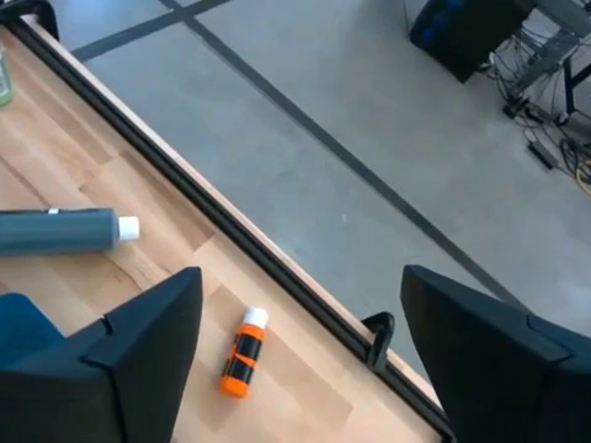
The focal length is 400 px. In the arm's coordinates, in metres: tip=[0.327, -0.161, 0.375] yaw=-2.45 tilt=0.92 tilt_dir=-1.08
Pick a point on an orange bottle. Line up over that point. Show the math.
Orange bottle: pixel (246, 345)
Going straight down, the gripper lands at: (192, 409)
Offset right in the picture ~ 0.052 m
Offset up in the picture ~ 0.066 m
Picture right, in the arm's axes = (cos(yaw), sin(yaw)) = (cos(-2.45), sin(-2.45)) = (-0.770, -0.638)
Picture up, in the arm's axes = (-sin(yaw), cos(yaw)) = (0.638, -0.770)
Move = offset right * picture right + offset up * picture up = 0.052 * (-0.770, -0.638) + 0.066 * (0.638, -0.770) = (0.002, -0.084) m
New position = tip + move = (0.327, -0.161) + (0.002, -0.084) = (0.329, -0.245) m
Length of the move = sqrt(0.002**2 + (-0.084)**2) = 0.084 m
Lined up before moving (within 0.02 m)? 0.084 >= 0.02, so no
